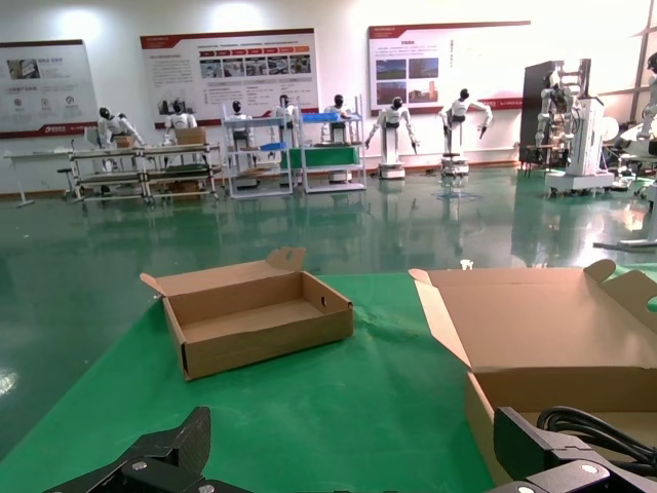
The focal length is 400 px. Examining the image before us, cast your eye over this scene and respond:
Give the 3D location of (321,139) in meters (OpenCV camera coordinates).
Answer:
(-0.051, -1.383, 5.298)

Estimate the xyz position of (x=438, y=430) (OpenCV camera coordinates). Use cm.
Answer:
(11.9, 19.6, 42.1)

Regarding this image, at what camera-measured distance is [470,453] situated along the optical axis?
0.389m

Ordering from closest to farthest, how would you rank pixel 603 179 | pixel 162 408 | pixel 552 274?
pixel 162 408, pixel 552 274, pixel 603 179

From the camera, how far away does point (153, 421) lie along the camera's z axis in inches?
17.93

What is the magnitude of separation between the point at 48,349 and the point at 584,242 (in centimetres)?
351.3

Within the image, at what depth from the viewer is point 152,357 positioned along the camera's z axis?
0.579 metres

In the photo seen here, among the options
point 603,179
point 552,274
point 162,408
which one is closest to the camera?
point 162,408

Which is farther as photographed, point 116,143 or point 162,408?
point 116,143

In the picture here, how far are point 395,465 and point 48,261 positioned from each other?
3.643 meters

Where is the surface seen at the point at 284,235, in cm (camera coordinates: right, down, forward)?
(-36.6, -7.9, 362.7)

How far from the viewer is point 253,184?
5359 millimetres

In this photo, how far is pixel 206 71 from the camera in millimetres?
5255

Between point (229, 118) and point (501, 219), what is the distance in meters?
3.298

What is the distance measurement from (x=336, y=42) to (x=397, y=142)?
155.5cm

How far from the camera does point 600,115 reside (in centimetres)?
416.2

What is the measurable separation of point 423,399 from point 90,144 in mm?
5820

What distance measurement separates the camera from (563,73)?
507.0cm

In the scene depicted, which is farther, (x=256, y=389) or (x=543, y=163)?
(x=543, y=163)

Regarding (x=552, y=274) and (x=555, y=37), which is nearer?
(x=552, y=274)

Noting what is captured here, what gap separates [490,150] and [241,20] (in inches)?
153.27

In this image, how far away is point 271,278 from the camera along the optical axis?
0.730 m

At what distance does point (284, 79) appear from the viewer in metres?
5.371
